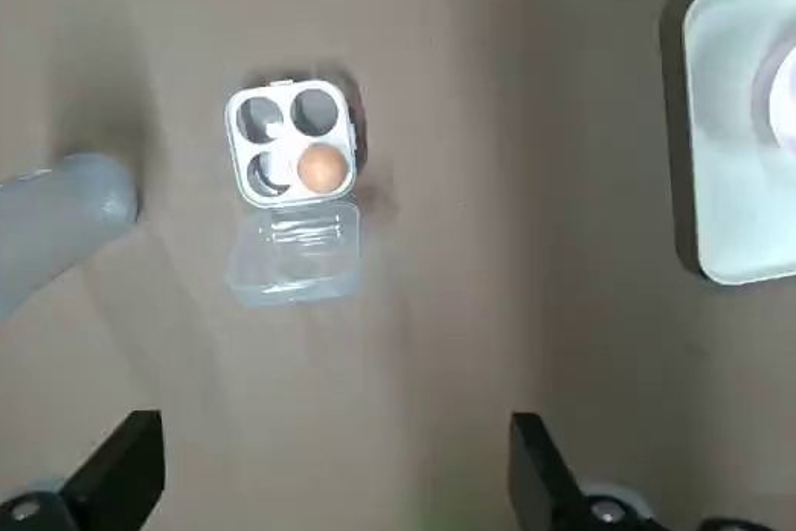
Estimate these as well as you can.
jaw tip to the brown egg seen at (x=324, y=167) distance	34.4 cm.
